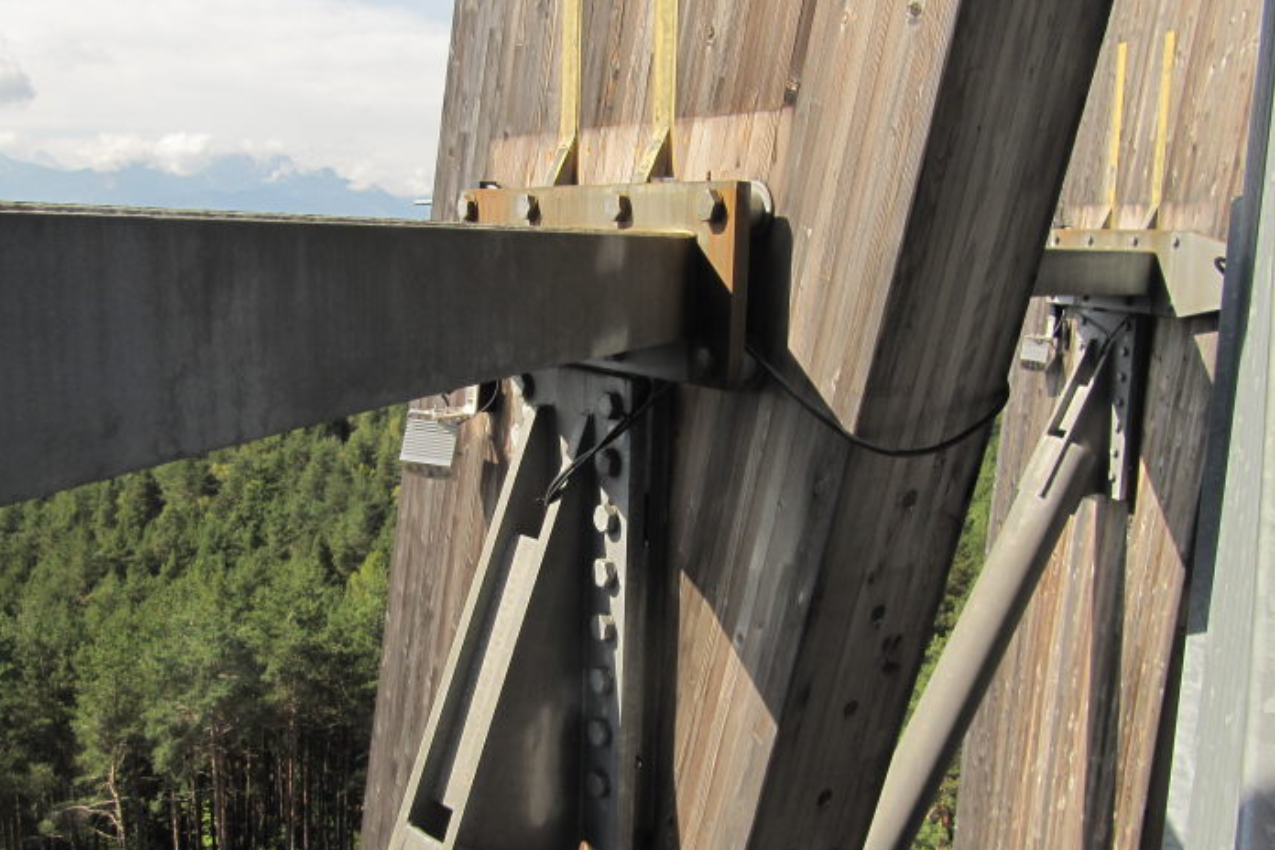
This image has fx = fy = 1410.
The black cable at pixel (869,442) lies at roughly 2.4 m from the camera.
